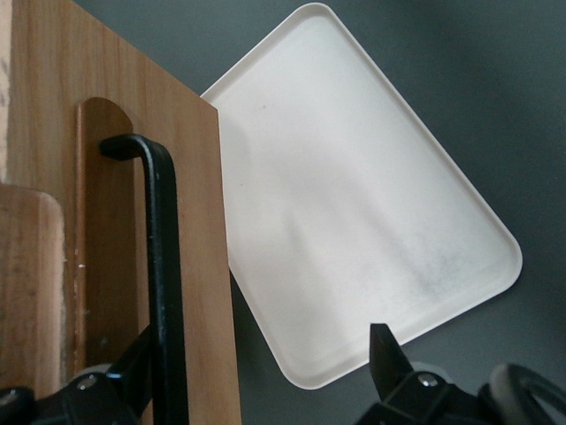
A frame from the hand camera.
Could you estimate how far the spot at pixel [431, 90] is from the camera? about 353 millimetres
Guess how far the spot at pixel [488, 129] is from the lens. about 330 millimetres
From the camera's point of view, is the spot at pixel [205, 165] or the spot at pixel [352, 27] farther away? the spot at pixel [352, 27]
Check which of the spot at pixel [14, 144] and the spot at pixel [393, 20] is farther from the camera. the spot at pixel [393, 20]
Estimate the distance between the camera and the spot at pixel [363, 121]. about 377 millimetres
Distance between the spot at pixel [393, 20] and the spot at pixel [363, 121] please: about 116 millimetres
